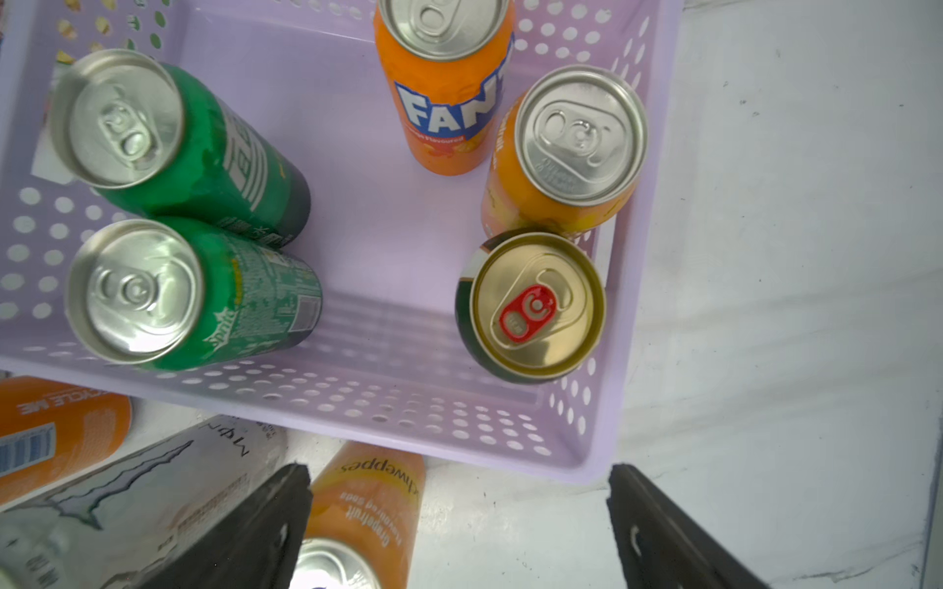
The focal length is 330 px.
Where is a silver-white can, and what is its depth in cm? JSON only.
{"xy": [113, 524], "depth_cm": 12.6}
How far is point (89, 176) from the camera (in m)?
0.13
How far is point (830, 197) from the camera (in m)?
0.25
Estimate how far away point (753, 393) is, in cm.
24.7
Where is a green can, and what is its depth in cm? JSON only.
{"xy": [181, 297], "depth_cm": 13.2}
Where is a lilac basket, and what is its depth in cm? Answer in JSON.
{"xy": [384, 381], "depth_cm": 24.2}
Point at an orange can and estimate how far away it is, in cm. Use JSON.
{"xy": [443, 43], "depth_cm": 13.7}
